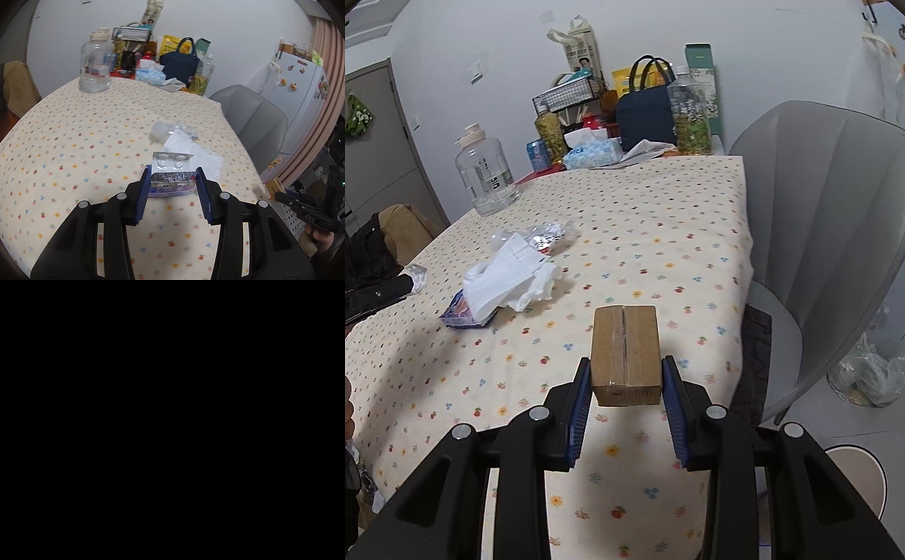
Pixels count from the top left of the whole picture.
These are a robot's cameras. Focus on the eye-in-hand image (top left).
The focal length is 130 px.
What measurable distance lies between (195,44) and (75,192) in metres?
1.066

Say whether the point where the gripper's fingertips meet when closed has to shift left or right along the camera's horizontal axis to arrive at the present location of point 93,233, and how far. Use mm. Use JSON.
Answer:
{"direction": "left", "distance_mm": 44}

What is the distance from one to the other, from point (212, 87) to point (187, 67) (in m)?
0.510

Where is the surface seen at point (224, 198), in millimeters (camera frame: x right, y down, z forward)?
(32, 37, 71)

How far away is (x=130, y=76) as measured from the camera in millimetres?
597

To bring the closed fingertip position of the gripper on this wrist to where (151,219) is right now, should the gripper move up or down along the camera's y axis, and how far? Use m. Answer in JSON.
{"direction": "down", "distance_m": 0.074}

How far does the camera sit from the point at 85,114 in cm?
27.3

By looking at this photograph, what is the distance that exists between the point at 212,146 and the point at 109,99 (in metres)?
0.328

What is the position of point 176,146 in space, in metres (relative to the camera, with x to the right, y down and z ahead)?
(0.008, 0.016, 0.230)

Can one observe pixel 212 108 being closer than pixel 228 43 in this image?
Yes

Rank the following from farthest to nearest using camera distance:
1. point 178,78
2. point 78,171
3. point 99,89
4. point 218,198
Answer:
point 178,78
point 99,89
point 78,171
point 218,198

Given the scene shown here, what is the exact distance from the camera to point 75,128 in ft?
0.753

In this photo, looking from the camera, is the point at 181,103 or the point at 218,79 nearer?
the point at 181,103

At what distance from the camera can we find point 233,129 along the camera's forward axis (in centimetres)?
67.1

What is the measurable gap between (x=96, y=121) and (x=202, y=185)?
27.4 centimetres

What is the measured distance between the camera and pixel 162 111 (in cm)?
39.2

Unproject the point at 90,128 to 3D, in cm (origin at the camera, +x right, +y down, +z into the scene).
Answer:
(-17.5, -2.1, 24.6)

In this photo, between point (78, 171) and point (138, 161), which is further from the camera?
point (138, 161)

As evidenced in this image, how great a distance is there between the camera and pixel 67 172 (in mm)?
154

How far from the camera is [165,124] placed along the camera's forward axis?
253 mm

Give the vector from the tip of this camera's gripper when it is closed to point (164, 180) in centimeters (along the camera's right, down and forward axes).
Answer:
(-0.7, 0.4, -1.3)

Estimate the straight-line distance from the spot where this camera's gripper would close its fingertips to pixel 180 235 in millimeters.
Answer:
96

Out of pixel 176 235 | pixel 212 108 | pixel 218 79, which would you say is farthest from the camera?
pixel 218 79

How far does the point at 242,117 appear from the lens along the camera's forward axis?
0.640 m

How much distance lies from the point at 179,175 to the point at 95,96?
1.236 ft

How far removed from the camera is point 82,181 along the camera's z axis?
6.11 inches

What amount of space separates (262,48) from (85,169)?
4.752 ft
